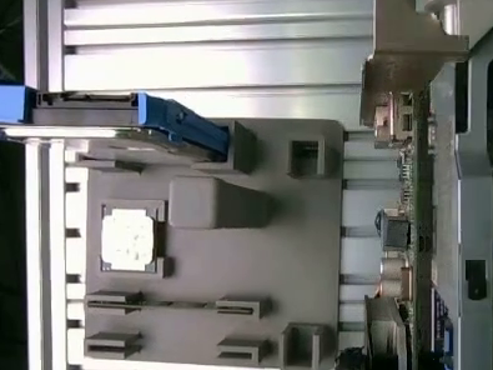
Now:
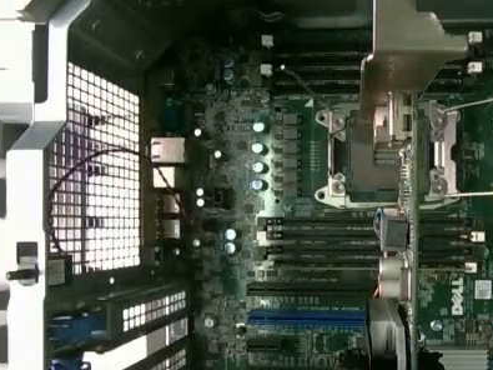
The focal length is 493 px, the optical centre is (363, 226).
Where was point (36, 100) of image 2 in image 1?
[457, 130]
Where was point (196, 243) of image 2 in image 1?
hidden
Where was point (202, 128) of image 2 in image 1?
hidden
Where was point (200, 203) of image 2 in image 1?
hidden
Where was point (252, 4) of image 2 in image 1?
out of view
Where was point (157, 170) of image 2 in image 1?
hidden
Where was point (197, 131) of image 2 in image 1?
hidden
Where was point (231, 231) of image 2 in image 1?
out of view
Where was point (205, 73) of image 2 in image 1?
hidden
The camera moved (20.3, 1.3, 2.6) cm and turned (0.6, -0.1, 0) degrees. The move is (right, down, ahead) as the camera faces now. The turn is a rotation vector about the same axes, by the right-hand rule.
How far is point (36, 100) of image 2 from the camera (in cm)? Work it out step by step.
Same point in image 1: (457, 130)
Lens distortion: small
Corrected for the turn = (457, 130) rotated by (-0.6, 0.1, 0) degrees = (458, 135)
Disparity in x = 458 - 36 = 422 px
Pixels from centre = 458 - 363 = 95 px
Depth = (focal length * move right - pixels from centre * move ahead) / disparity = (493 * 20.3 - 95 * 2.6) / 422 = (10007.9 - 247) / 422 = 9760.9 / 422 = 23.1 cm
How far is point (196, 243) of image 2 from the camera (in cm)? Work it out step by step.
Same point in image 1: hidden, so can't triangulate
Depth by eye: about 34.9 cm
